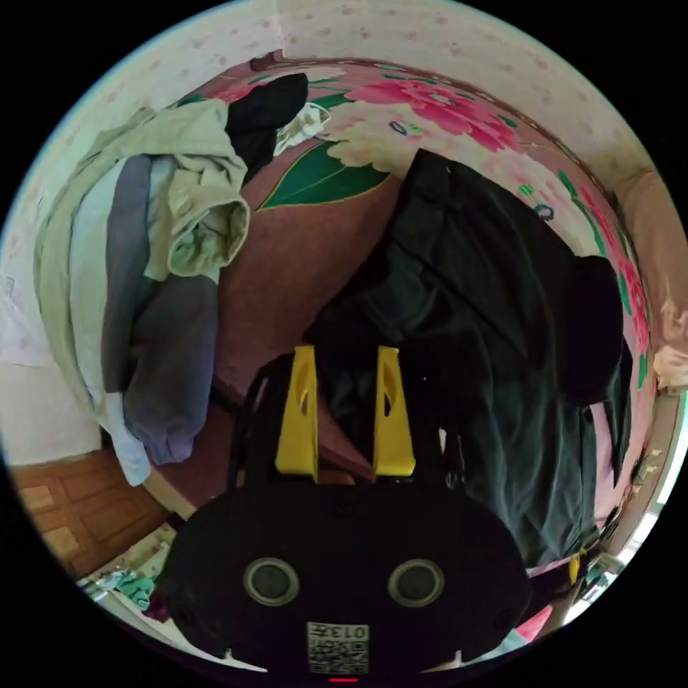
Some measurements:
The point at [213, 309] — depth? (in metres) Roughly 0.19 metres
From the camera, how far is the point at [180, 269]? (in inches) Roughly 7 inches
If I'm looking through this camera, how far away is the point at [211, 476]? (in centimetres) Roughly 19 centimetres
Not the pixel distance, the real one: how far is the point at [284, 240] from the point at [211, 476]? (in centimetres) Roughly 31 centimetres
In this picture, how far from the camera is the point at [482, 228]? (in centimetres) Roughly 20 centimetres
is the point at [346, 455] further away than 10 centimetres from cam Yes
